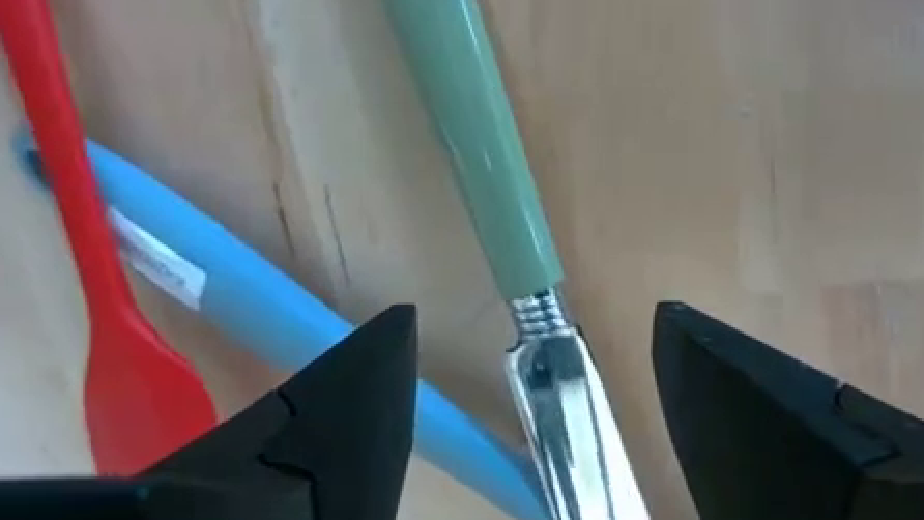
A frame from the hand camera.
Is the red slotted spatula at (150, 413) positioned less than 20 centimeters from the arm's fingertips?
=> Yes.
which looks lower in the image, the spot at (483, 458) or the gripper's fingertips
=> The spot at (483, 458).
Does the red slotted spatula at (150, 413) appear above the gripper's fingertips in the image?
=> No.
